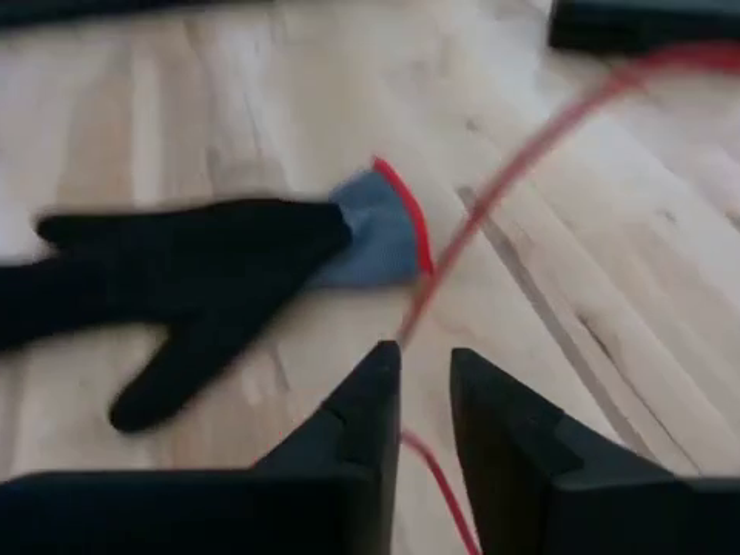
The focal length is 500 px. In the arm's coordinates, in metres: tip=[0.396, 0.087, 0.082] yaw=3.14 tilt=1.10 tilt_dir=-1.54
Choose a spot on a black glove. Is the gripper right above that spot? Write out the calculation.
Black glove: at (133, 301)
Where the gripper would land: (426, 502)
Error right in the picture ≈ -0.126 m
Error up in the picture ≈ 0.083 m
Picture right, in the arm's axes = (cos(yaw), sin(yaw)) = (cos(3.14), sin(3.14)) = (-1.000, 0.002)
Picture up, in the arm's axes = (-sin(yaw), cos(yaw)) = (-0.002, -1.000)
Move = error right × picture right + error up × picture up = -0.126 × (-1.000, 0.002) + 0.083 × (-0.002, -1.000) = (0.126, -0.083) m
New position = tip + move = (0.396, 0.087) + (0.126, -0.083) = (0.522, 0.004) m
Length of the move = √(0.126² + (-0.083)²) = 0.151 m
Lined up (within 0.02 m)? 0.151 ≥ 0.02, so no
